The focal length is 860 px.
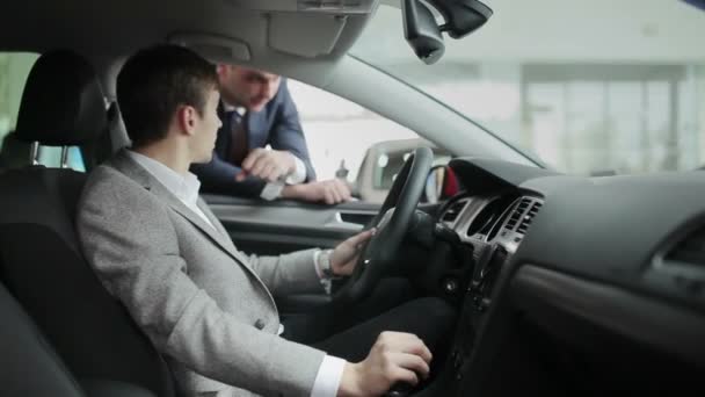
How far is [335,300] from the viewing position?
6.36 ft

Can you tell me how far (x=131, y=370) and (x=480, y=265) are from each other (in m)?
0.69

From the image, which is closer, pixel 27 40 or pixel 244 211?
pixel 27 40

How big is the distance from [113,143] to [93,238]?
0.70 m

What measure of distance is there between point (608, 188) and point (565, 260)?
0.17 m

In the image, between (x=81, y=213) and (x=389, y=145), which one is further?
(x=389, y=145)

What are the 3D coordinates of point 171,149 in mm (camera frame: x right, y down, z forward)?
(-357, -97, 1684)

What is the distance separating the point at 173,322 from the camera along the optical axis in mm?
1438

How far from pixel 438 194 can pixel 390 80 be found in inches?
19.6

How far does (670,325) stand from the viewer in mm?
800

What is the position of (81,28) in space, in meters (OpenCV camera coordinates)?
(-0.69, -0.44, 2.19)

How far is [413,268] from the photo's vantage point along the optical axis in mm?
2020

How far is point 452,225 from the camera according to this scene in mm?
2023

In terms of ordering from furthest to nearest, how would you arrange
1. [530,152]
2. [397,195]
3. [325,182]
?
1. [325,182]
2. [530,152]
3. [397,195]

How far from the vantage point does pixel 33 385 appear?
4.39 feet

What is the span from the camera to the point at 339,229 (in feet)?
8.93

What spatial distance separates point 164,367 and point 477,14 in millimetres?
865

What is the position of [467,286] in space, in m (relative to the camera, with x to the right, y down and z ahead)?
(0.25, 0.19, 1.83)

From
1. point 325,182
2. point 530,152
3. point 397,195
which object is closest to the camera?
point 397,195

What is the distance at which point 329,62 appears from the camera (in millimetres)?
2459

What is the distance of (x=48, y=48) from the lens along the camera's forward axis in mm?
2189

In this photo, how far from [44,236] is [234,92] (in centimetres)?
155

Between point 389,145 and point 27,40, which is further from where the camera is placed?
point 389,145
